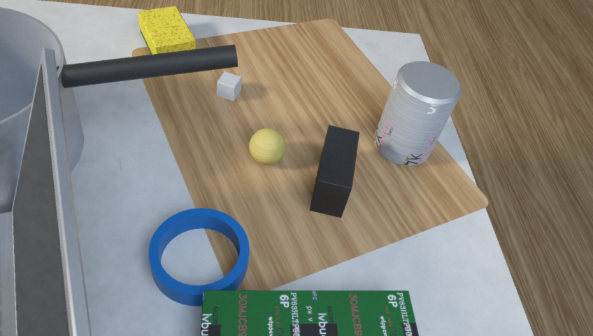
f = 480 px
The estimated distance from the sponge seen at [165, 31] to the ball seen at [267, 146] is 24.7 cm.
From where the picture was taken, the block seen at [335, 171] is about 50.1 cm away.
The distance between the camera and the can seen at [416, 112] comes out to 52.7 cm.
The estimated depth of the sponge seen at [165, 31] from the camera is 65.1 cm.
Along the camera's viewing axis, the point at [13, 261] is 43.5 cm out.
As far as I can tell, the ball seen at [267, 146] is 53.4 cm from the camera.
Looking at the point at [542, 146] and the point at [507, 62], the one further back is the point at [507, 62].
The z-distance from the camera to the point at [276, 52] is 71.0 cm.
